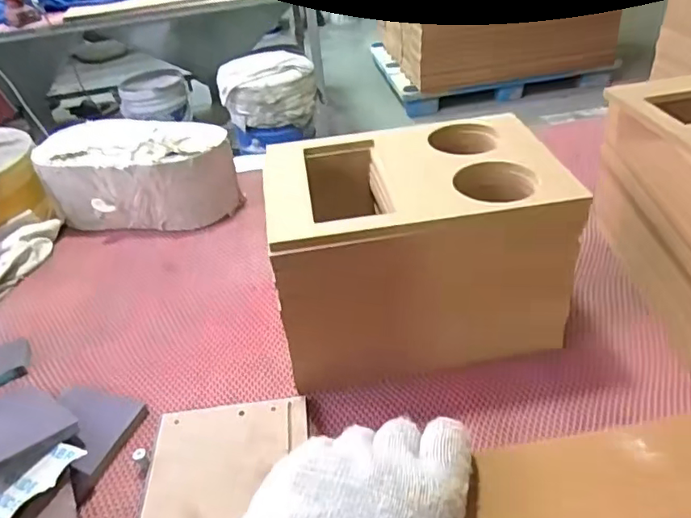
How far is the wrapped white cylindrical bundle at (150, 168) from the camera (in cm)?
90.3
